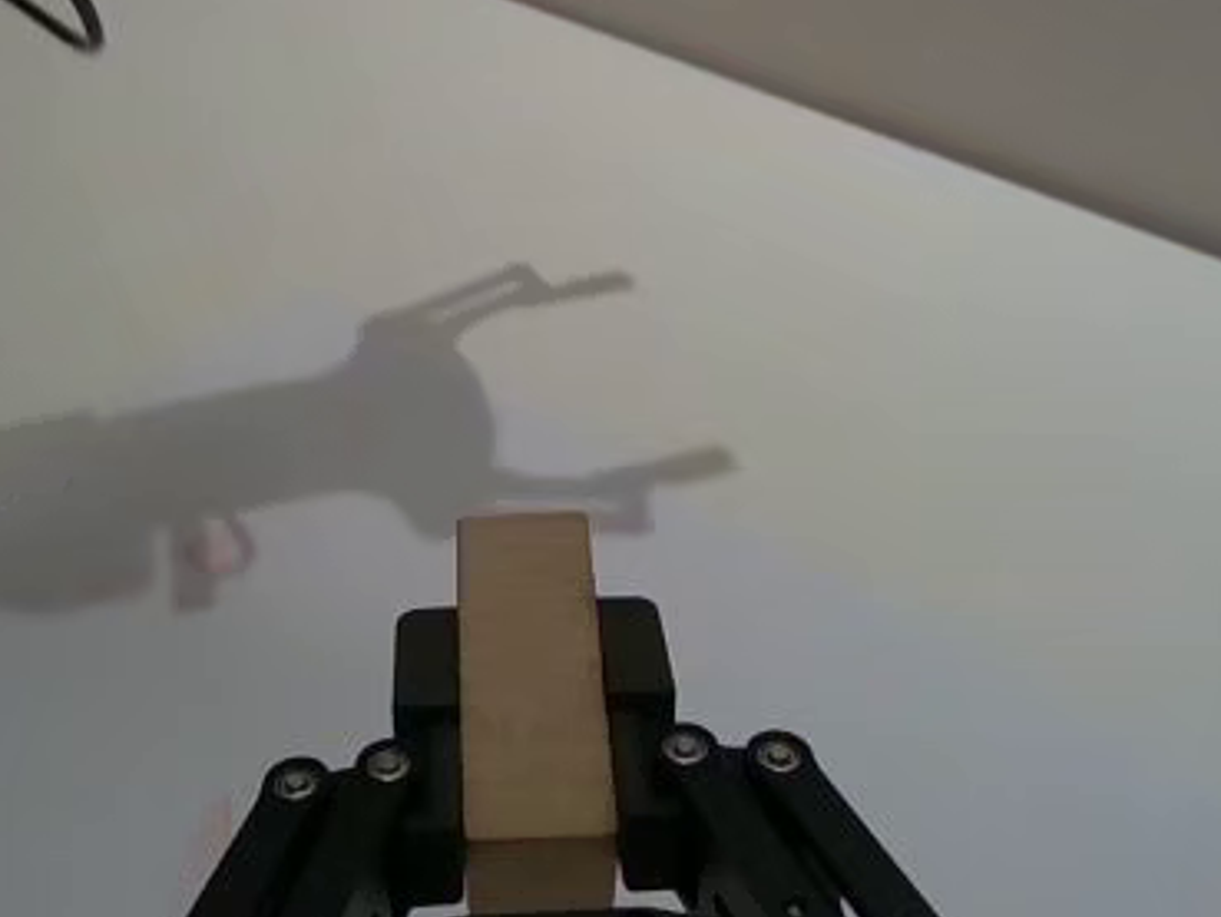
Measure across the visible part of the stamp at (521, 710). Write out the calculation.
Physical size ~ 1.7 cm
Edge pixels: (461, 713), (609, 708)
Size in the image = sqrt((609 - 461)**2 + (713 - 708)**2) = 148 px
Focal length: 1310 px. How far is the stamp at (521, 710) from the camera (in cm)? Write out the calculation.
Depth = focal length * physical size / size in the image = 1310 * 1.7 / 148 = 15.0 cm
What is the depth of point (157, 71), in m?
0.554
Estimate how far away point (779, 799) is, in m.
0.138
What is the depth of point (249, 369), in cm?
38.8
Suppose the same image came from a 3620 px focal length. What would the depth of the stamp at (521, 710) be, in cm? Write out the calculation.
Depth = focal length * physical size / size in the image = 3620 * 1.7 / 148 = 41.6 cm
